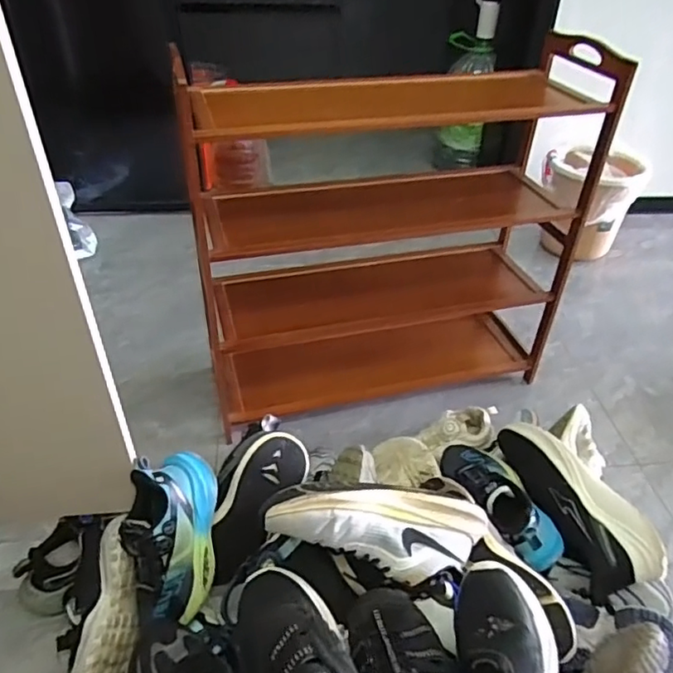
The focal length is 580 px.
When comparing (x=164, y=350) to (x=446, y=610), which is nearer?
(x=446, y=610)

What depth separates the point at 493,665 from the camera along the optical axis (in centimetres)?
58.3

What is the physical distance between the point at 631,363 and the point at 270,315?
0.809m

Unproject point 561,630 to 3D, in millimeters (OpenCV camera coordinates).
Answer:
(261, 340, 667)

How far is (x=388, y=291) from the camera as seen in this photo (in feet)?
4.040

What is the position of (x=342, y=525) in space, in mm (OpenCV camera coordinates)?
(7, 217, 660)

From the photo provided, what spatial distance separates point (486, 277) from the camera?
3.878 ft

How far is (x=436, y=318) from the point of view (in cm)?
123.1

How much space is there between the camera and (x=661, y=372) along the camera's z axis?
127.2 centimetres

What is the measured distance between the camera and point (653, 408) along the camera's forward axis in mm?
1201

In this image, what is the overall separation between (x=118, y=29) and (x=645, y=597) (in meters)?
2.651

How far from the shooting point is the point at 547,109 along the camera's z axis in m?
1.036

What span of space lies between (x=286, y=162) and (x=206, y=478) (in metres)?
1.278

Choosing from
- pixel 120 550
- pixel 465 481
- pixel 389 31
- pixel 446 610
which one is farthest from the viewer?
pixel 389 31

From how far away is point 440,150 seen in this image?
203.1cm

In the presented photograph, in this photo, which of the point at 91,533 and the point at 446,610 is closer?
the point at 446,610

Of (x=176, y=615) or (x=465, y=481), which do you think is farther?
(x=465, y=481)

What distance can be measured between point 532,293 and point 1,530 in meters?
1.034

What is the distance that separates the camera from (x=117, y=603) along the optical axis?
0.752 metres

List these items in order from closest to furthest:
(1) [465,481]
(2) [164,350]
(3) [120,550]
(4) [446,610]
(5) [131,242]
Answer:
(4) [446,610] < (3) [120,550] < (1) [465,481] < (2) [164,350] < (5) [131,242]

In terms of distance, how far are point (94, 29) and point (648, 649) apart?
107.82 inches

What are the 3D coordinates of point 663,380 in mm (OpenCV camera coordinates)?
(709, 94, 1248)

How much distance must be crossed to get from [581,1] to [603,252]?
851 mm
